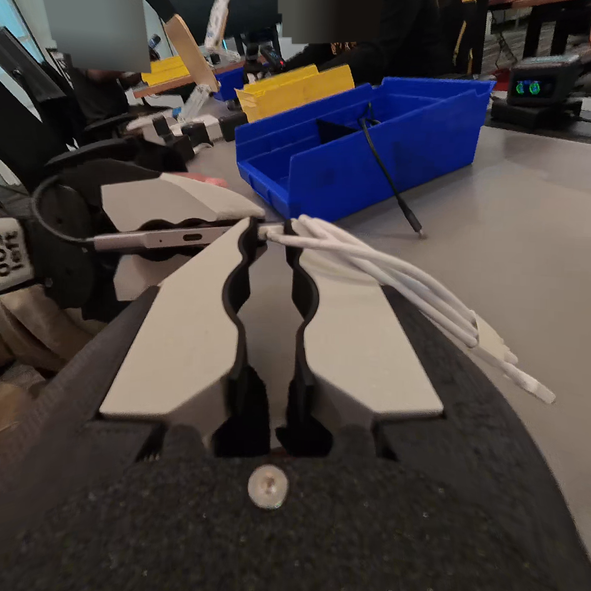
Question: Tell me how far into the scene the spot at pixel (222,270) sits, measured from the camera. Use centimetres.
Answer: 10.0 cm

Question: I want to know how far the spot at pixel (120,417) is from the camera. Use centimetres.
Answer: 6.4 cm

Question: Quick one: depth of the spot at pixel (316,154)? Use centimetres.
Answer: 34.3 cm

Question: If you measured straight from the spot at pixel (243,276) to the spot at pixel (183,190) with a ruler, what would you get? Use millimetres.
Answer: 77 mm

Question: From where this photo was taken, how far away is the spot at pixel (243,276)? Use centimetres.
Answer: 10.5 cm

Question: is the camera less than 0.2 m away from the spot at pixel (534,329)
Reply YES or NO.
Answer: NO

